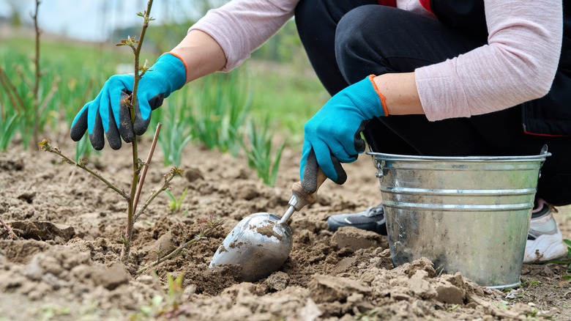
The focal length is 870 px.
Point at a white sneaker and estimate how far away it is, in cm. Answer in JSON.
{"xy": [544, 237], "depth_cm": 148.7}
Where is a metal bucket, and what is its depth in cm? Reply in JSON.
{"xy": [460, 212], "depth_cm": 128.0}
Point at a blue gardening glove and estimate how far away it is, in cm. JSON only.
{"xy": [120, 113], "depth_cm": 130.0}
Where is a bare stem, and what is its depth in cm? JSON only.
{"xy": [146, 168], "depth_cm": 127.0}
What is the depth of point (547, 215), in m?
1.507
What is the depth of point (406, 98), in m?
1.275
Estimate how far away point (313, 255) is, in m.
1.444
